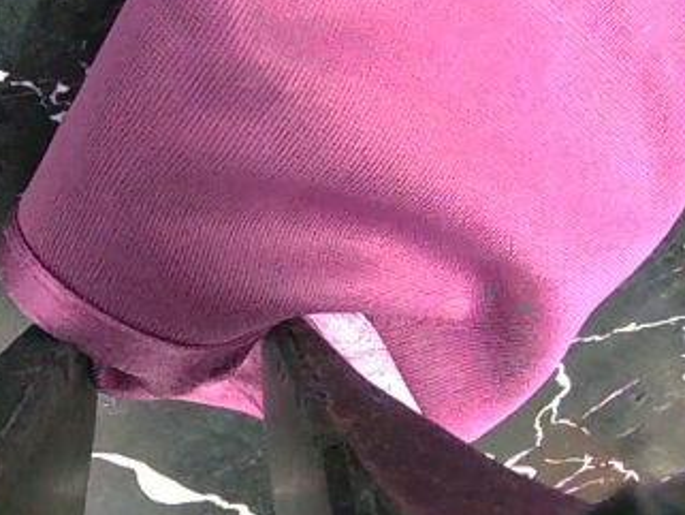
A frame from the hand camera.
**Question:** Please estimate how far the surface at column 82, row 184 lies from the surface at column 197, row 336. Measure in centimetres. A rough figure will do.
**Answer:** 3 cm

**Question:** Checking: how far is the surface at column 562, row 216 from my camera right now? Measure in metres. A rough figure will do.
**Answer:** 0.13 m

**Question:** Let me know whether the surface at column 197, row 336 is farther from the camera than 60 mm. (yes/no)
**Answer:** yes

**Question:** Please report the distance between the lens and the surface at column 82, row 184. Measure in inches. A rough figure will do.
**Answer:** 4 in

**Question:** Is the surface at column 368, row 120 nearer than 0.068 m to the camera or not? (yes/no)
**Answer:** no

